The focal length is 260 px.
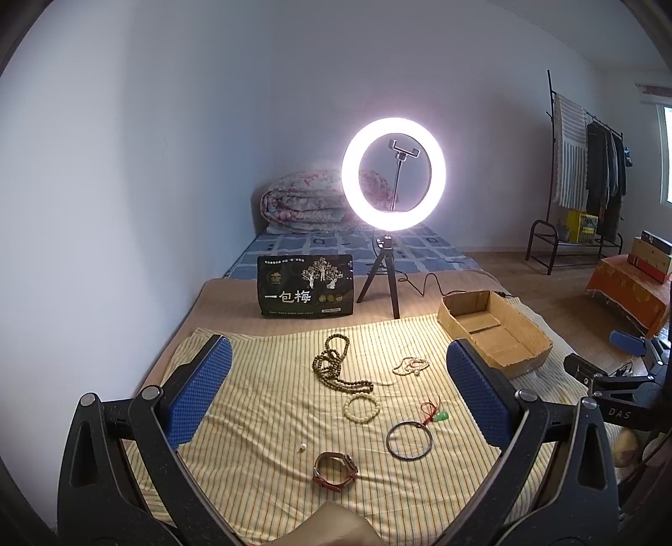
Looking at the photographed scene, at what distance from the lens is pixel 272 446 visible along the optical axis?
0.304 metres

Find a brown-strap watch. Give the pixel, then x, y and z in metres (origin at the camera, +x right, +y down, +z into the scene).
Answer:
[335, 465], at (-0.002, 0.280, 0.280)

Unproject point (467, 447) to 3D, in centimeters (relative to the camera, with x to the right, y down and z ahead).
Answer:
(19.6, 27.5, 27.9)

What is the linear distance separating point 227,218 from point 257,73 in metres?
0.919

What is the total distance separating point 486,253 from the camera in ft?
6.564

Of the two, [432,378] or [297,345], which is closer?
[432,378]

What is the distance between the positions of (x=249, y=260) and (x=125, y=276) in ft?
2.241

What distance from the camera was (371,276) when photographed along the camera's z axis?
26.55 inches

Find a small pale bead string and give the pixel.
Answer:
[410,366]

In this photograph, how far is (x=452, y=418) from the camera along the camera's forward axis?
33.6 cm

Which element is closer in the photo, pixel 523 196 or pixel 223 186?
pixel 223 186

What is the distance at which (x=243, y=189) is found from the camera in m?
1.142

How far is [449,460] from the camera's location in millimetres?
266

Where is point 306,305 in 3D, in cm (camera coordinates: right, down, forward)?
(-7.4, 10.0, 62.0)

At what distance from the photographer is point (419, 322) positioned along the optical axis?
0.597m

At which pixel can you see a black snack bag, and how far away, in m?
(305,286), 0.620 m

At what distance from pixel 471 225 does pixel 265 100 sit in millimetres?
1842

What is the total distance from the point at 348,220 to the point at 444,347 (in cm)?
100.3

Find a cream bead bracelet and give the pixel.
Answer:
(361, 408)

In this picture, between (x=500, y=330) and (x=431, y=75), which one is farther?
(x=431, y=75)

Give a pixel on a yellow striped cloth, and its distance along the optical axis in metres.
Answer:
[269,420], 0.348 metres

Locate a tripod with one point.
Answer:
(386, 243)

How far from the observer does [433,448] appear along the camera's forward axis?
0.955 ft
